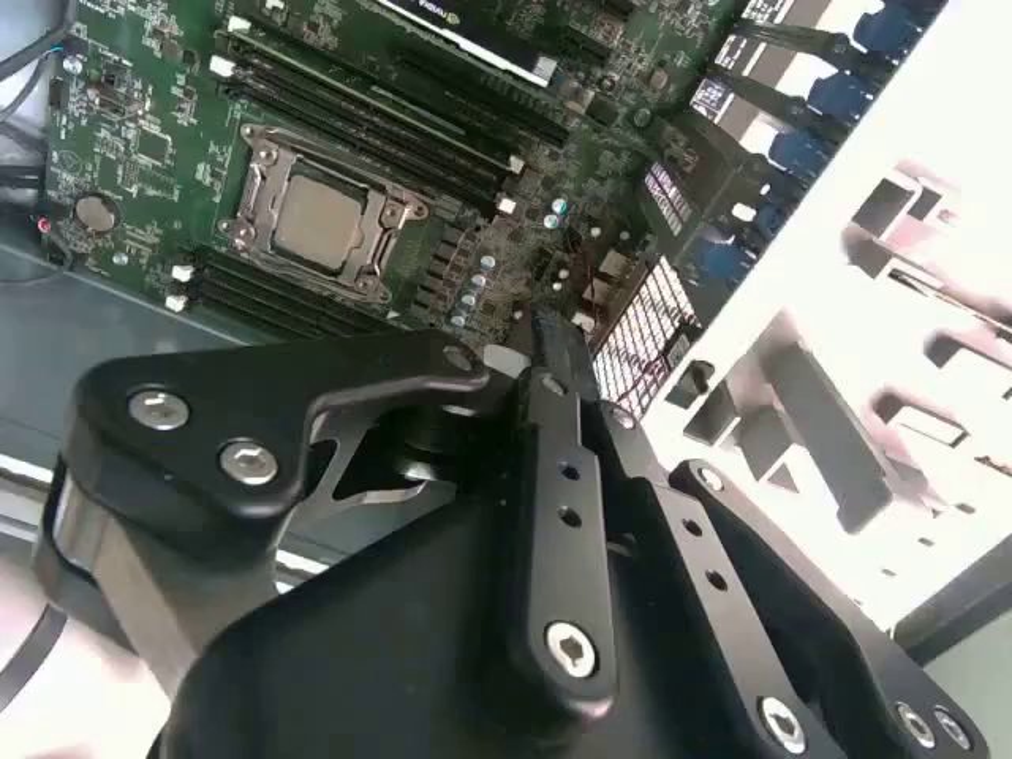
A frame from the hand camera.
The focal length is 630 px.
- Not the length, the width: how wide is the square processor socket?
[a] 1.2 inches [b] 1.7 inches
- b
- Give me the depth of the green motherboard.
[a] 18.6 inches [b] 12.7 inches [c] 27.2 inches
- b
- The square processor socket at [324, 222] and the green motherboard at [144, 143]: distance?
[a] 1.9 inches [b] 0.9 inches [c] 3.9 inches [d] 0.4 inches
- c
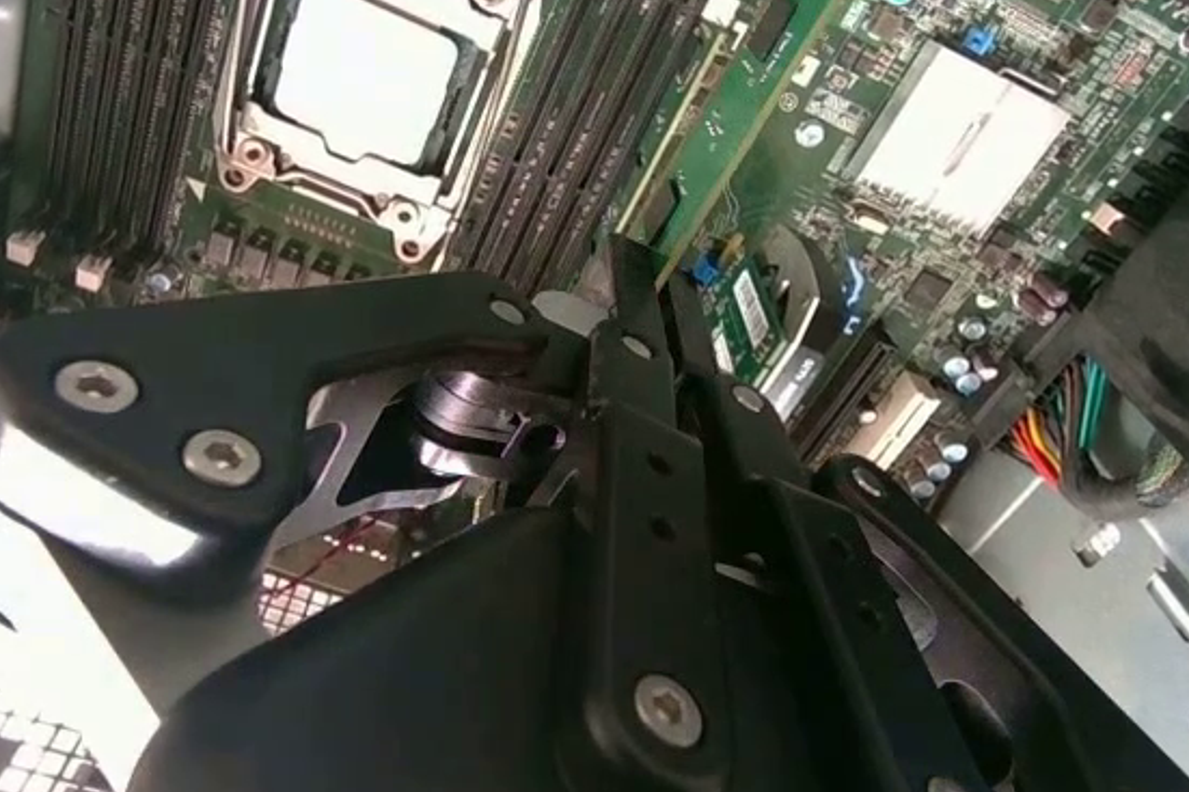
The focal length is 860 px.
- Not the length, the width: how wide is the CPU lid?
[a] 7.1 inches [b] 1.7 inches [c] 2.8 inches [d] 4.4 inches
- b
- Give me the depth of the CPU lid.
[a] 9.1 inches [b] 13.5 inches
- a
